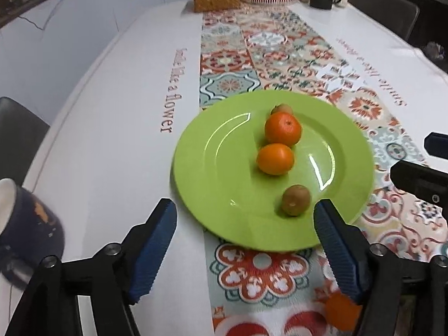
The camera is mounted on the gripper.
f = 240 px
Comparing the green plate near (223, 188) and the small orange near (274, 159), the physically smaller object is the small orange.
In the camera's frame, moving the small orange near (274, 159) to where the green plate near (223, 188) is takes 5 cm left, 3 cm down and 0 cm forward.
